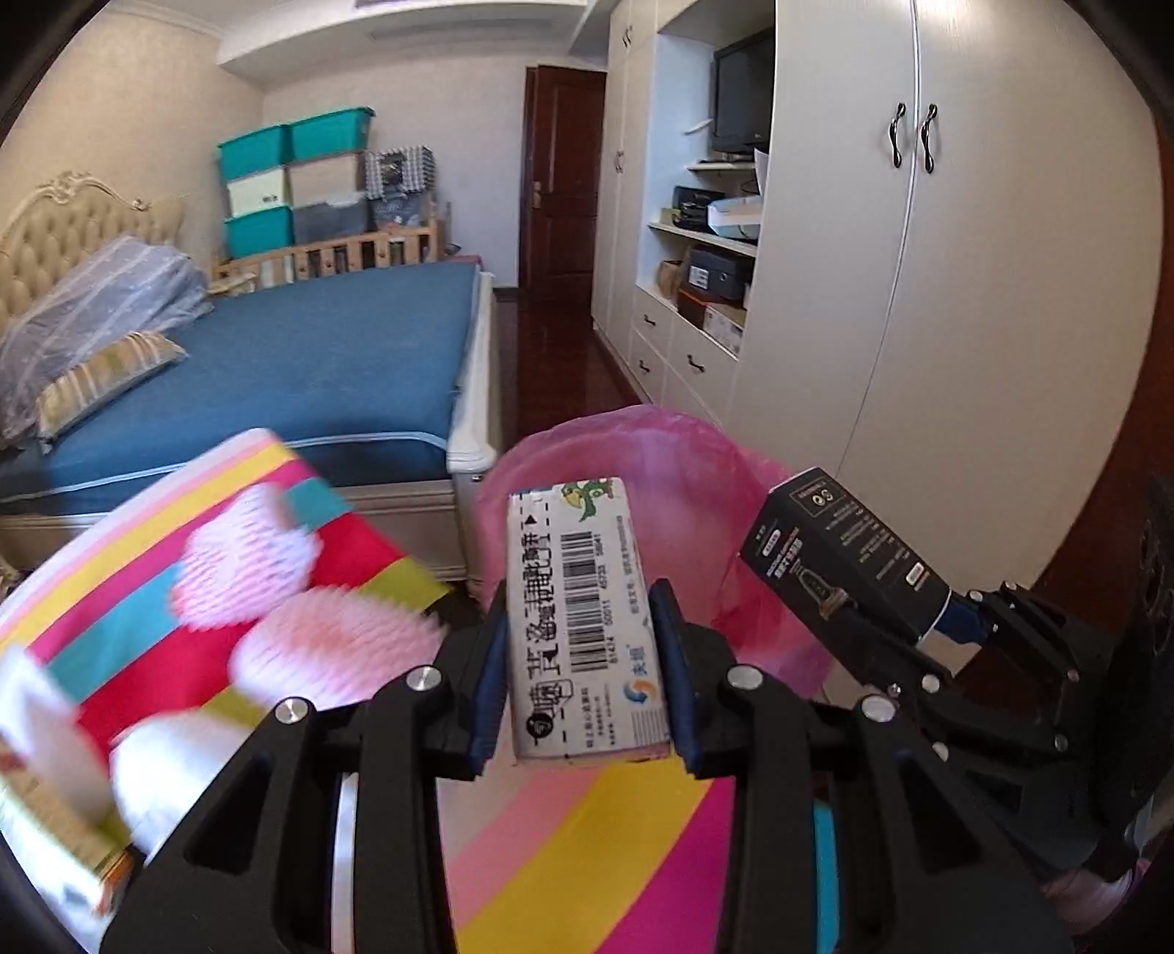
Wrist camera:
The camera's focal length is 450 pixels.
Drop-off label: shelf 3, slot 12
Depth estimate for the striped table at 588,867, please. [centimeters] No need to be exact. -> 13 cm
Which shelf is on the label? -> The label says shelf 3.
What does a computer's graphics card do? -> It processes and renders the images shown on a display.
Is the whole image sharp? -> No, the items at the lower left look blurred while much of the room is fairly clear.
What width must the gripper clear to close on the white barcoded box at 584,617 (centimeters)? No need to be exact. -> 3 cm
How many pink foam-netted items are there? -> Two
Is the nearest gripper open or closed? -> Partly open, gripping a box
